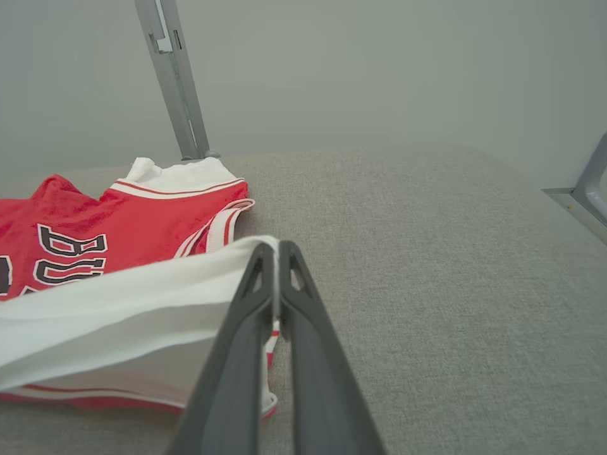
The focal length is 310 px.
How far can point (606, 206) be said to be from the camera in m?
0.833

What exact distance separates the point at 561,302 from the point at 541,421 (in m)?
0.099

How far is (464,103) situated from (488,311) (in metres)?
0.590

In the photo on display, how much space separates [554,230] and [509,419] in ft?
0.646

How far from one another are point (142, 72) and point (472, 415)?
71.1cm

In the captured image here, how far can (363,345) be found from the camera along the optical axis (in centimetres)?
21.1

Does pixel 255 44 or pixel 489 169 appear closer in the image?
pixel 489 169

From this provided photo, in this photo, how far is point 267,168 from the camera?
390 mm

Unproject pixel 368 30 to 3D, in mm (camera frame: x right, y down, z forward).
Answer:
(120, -363, 583)

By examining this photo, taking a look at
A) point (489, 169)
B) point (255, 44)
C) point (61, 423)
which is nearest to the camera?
point (61, 423)

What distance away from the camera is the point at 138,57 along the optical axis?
0.565 meters

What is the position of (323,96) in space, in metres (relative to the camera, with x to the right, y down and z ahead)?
(0.040, -0.272, 0.650)

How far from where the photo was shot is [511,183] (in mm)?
367

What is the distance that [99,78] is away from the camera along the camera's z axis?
576 mm

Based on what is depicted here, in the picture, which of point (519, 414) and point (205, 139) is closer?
point (519, 414)

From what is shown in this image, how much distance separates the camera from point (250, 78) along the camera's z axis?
61.8 centimetres

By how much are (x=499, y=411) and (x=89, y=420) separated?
0.787 ft

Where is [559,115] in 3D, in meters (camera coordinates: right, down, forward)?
(0.558, -0.245, 0.729)

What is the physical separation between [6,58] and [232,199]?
64.8cm

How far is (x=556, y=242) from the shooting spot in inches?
11.58

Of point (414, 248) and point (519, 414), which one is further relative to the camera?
point (414, 248)

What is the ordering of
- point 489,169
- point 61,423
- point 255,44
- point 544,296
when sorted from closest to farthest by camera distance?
1. point 61,423
2. point 544,296
3. point 489,169
4. point 255,44

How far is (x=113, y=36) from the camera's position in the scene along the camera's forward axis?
53.5cm
